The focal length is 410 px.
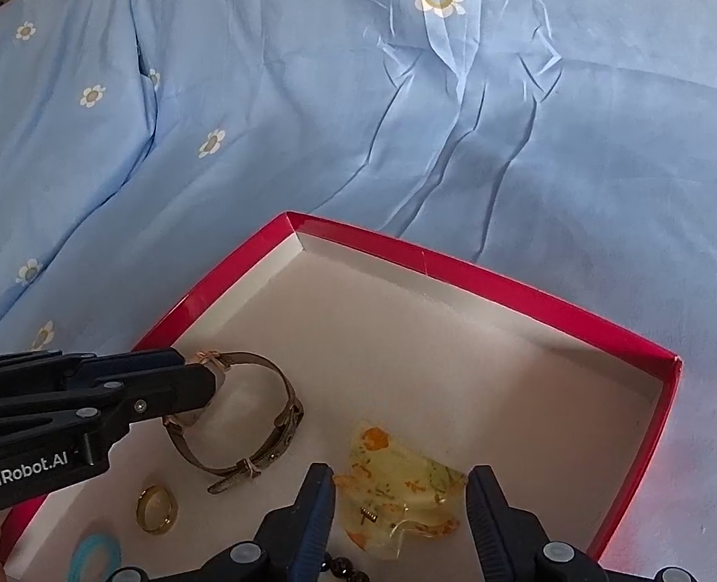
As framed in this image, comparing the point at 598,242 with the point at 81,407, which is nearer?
the point at 81,407

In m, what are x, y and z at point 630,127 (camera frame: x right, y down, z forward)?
(0.190, -0.131, 0.236)

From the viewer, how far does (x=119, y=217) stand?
1.585ft

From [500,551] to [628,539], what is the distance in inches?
2.67

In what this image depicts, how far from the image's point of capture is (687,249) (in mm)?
155

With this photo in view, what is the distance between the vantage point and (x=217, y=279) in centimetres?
21.5

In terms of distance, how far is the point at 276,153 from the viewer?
41.0 cm

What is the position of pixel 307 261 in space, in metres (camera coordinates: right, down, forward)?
(-0.029, -0.017, 0.235)

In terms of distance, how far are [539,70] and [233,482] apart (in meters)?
0.355

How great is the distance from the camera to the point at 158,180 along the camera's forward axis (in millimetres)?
507

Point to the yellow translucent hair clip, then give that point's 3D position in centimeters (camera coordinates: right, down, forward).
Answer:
[398, 499], at (1.1, 6.0, 10.7)

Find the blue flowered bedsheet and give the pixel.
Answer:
(521, 110)

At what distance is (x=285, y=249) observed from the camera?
239 mm

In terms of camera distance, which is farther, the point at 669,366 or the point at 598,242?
the point at 598,242

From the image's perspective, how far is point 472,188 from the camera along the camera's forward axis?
251mm

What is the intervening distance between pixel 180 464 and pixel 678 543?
20.3 centimetres

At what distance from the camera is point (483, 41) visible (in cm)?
29.7

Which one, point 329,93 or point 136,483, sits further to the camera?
point 329,93

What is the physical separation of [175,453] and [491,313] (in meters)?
0.157
